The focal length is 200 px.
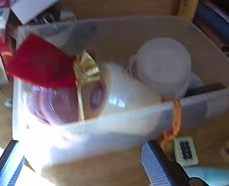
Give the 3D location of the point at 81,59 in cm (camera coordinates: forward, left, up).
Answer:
(19.8, 3.3, 3.5)

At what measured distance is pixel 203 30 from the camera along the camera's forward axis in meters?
0.41

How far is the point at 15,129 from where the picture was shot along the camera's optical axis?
0.12 meters

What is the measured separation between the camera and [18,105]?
5.47 inches

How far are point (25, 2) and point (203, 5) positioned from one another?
0.36m

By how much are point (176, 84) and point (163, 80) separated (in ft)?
0.05

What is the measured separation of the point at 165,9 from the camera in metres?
0.42

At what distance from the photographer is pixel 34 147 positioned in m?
0.14

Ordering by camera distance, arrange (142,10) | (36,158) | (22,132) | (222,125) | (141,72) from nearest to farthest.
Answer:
(22,132) → (36,158) → (141,72) → (222,125) → (142,10)

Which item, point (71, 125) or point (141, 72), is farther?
point (141, 72)

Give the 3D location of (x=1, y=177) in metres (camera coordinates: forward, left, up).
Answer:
(0.070, 0.048, -0.038)

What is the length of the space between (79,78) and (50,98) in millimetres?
33

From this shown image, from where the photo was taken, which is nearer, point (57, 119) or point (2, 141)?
point (57, 119)

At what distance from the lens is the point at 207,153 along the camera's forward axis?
21.5 centimetres

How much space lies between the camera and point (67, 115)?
16.7 centimetres

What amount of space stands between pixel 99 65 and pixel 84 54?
0.03 m

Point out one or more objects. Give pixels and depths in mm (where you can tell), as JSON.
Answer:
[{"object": "clear plastic bin", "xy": [147, 119]}, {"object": "red pouch", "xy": [41, 61], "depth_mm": 180}, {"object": "small white tile", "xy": [185, 148], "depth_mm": 199}, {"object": "cream cylinder", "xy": [127, 89], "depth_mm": 169}, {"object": "light blue tube", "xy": [207, 176], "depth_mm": 181}, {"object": "white round puff", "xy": [163, 61], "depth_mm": 212}]

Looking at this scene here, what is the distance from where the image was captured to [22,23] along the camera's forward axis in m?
0.24
